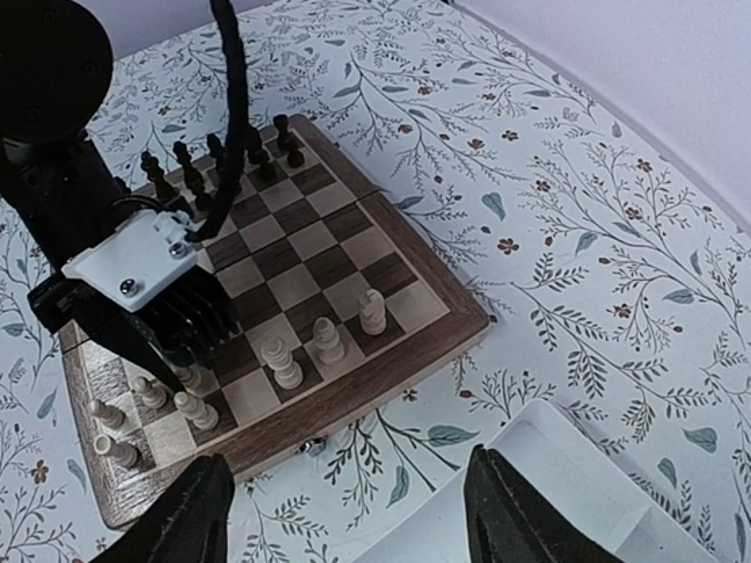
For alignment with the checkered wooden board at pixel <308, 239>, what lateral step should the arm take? 24mm to the left
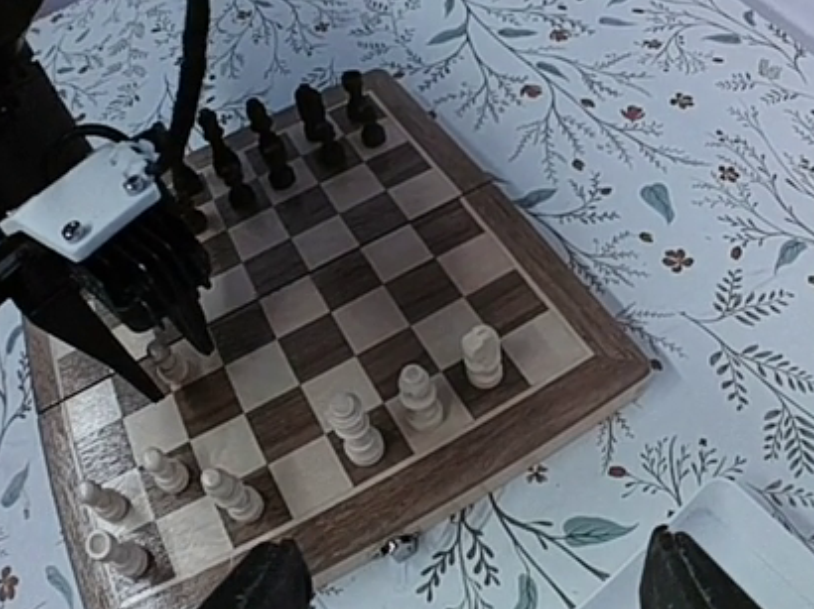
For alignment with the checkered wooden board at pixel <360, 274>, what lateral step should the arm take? 53mm to the left
